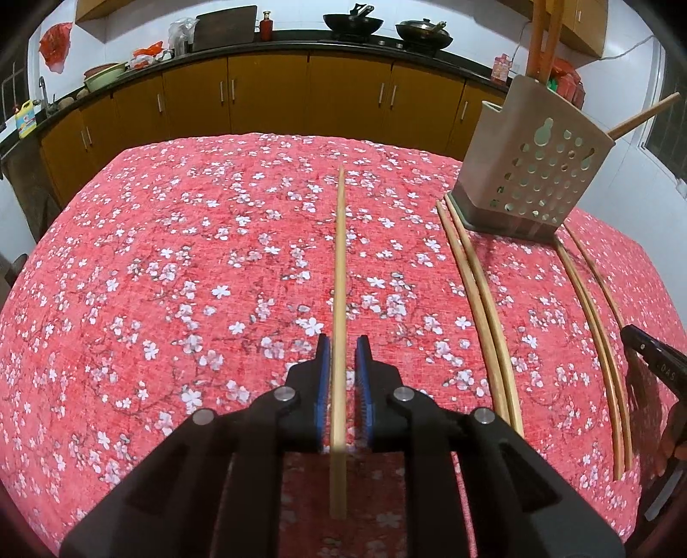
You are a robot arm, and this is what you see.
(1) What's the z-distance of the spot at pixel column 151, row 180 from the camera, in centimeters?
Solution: 21.0 cm
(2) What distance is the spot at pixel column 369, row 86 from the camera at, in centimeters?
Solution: 96.1 cm
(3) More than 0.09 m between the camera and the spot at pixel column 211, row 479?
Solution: no
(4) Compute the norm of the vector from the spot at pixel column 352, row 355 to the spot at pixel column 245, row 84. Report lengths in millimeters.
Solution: 1301 mm
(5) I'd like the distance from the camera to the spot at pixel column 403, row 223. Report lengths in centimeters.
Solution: 20.0 cm
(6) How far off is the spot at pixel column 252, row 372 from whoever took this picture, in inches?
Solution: 4.5 in
